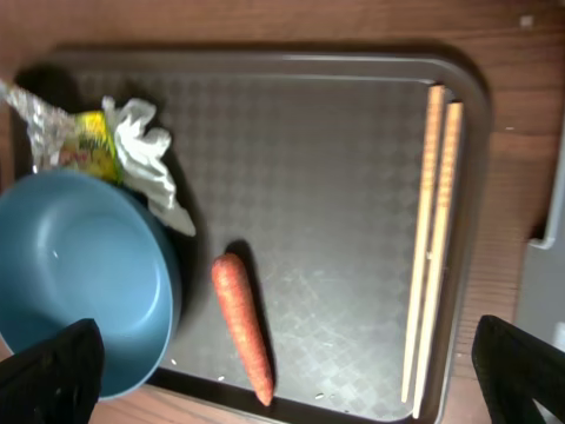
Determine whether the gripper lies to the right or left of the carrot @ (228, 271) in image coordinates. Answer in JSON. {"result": "right"}
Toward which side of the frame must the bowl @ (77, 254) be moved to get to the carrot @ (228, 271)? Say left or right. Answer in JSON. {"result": "right"}
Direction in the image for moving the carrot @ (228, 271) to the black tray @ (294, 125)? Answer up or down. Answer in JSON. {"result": "up"}
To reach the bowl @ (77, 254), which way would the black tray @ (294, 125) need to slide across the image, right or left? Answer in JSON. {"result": "left"}
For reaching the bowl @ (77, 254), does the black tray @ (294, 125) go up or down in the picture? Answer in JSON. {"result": "down"}
